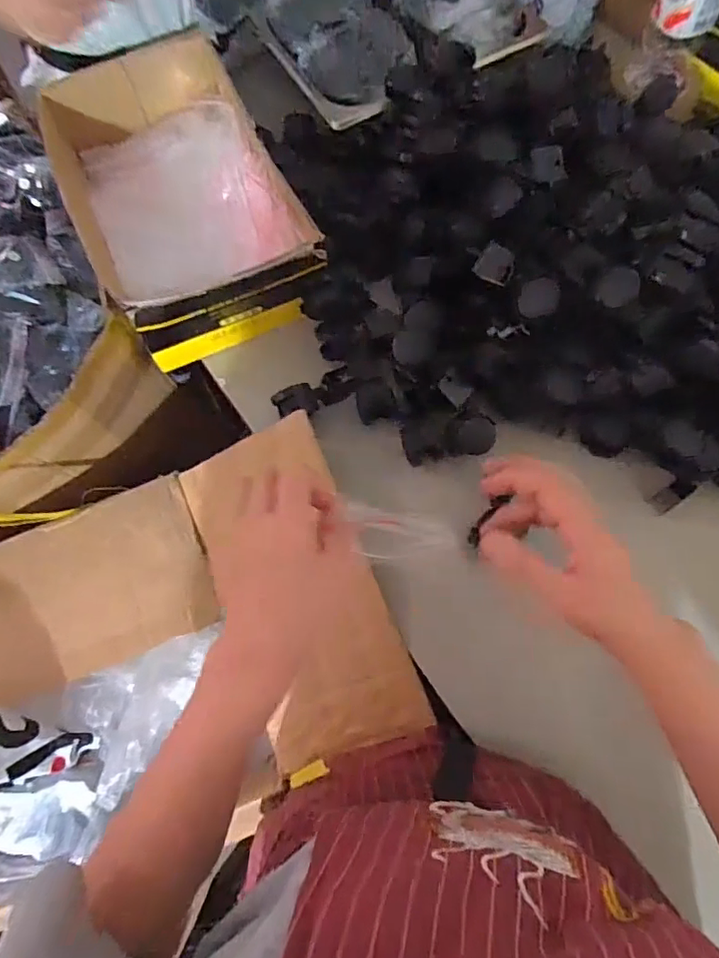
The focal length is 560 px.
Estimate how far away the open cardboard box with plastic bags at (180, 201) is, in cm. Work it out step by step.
Edges: (95, 65), (252, 339)
Actual span ≈ 36.1 cm
Apparent span = √((252 - 95)² + (339 - 65)²) = 316 px
Depth = focal length · actual span / apparent span = 560 · 36.1 / 316 = 64.0 cm
